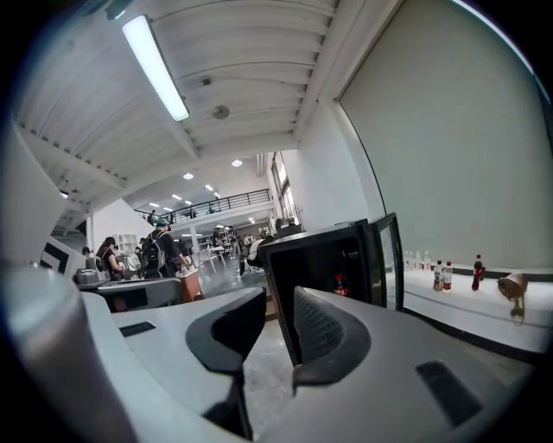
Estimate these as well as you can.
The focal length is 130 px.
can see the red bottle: Yes.
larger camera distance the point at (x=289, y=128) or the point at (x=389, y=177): The point at (x=289, y=128).
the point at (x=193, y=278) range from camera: 1.89 m.
